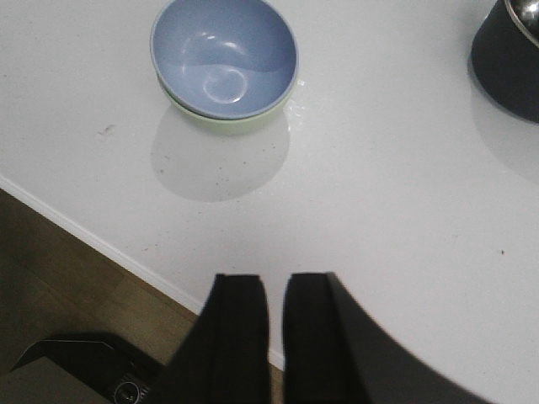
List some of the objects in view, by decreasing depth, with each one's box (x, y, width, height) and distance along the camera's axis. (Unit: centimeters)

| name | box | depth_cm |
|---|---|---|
| blue bowl | [151, 0, 147, 120] | 43.2 |
| black metal cup | [471, 0, 68, 122] | 41.8 |
| light green bowl | [159, 80, 132, 55] | 38.2 |

